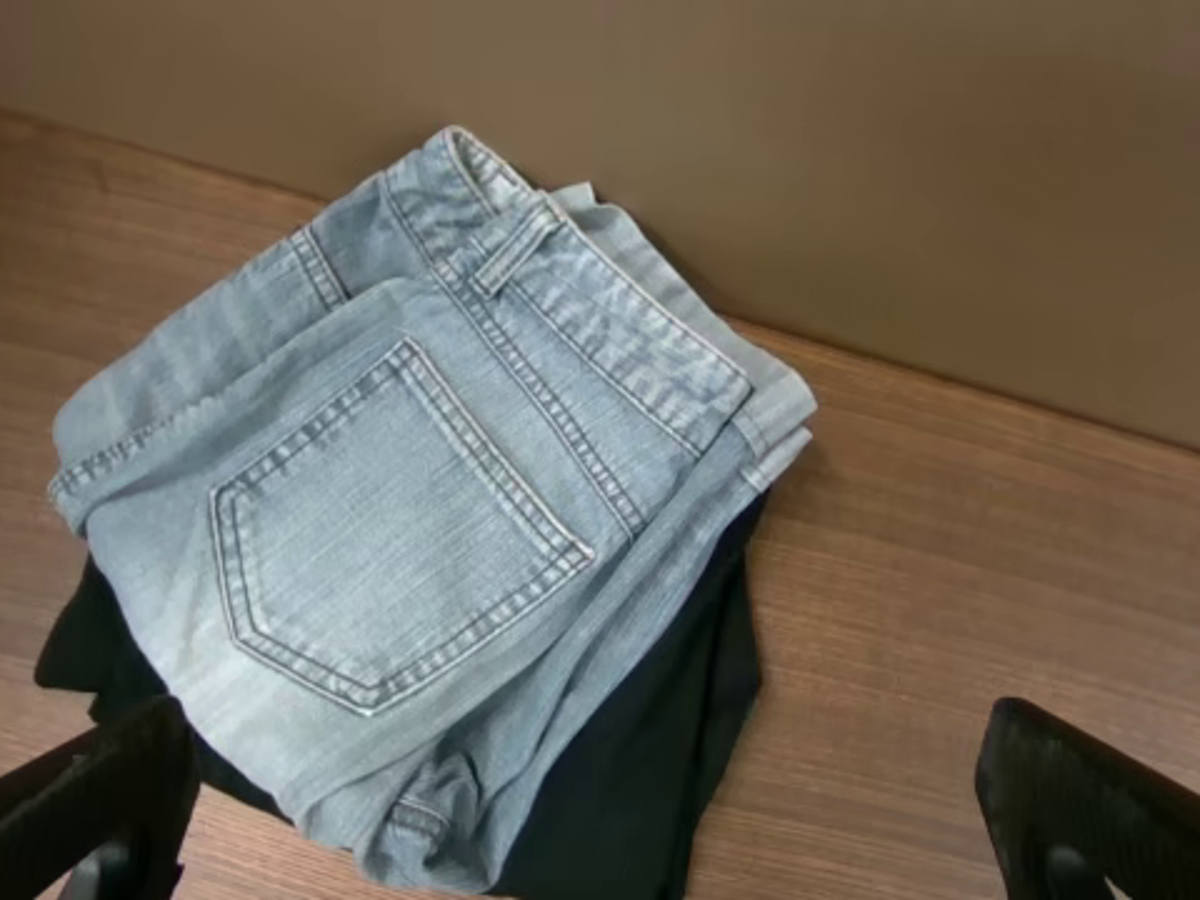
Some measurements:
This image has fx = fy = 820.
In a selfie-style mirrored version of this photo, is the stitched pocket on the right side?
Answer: yes
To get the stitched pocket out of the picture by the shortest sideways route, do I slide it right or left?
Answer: left
